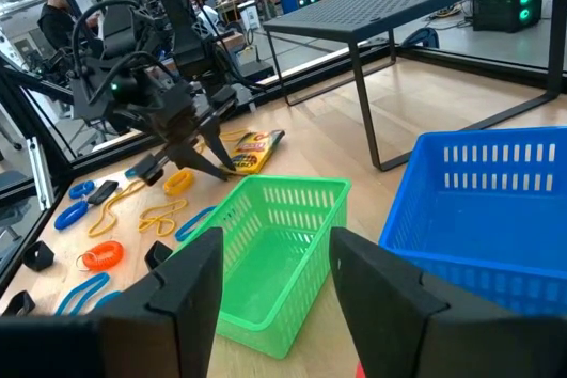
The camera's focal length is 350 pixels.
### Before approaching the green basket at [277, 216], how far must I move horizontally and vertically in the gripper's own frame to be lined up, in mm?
18 mm right, 99 mm down

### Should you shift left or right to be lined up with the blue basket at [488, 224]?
right

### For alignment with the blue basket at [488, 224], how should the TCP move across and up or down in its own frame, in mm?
182 mm right, 72 mm down

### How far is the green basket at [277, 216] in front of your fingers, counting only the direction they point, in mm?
roughly 224 mm

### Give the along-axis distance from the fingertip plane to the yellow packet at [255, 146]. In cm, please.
roughly 42.2 cm

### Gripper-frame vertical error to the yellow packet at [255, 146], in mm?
77 mm down

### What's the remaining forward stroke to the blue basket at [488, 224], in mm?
roughly 153 mm

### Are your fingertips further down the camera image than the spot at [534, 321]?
no

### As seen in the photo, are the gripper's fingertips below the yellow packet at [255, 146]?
yes

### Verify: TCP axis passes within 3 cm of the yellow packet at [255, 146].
no

